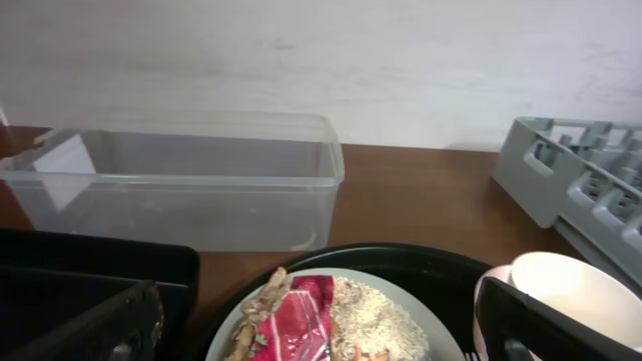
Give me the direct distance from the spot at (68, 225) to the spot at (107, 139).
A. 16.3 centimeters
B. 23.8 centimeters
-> A
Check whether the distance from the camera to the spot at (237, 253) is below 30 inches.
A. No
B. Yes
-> B
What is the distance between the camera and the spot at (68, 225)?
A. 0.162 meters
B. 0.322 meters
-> B
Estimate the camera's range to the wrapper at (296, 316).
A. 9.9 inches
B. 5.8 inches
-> A
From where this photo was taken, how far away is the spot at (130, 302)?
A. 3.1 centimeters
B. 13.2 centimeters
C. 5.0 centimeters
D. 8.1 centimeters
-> D
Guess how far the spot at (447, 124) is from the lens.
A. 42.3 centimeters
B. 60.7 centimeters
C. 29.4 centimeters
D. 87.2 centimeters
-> B
